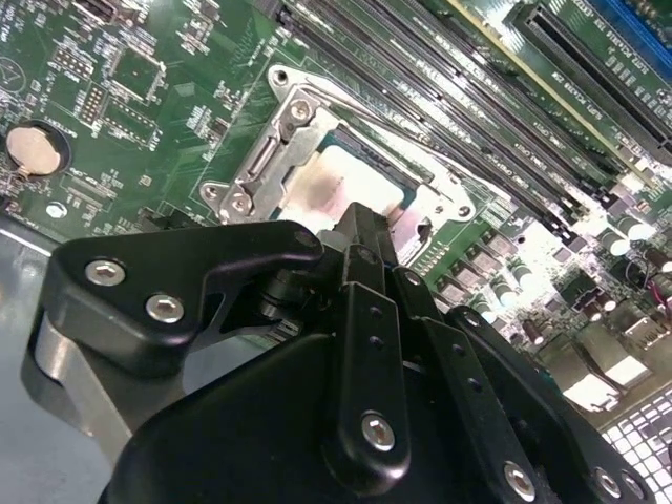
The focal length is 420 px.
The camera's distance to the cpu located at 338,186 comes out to 6.7 in.
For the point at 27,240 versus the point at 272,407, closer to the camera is the point at 272,407.
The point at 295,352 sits 3.2 in from the camera.
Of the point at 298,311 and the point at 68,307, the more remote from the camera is the point at 298,311.
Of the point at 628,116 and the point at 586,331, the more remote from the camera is the point at 586,331.
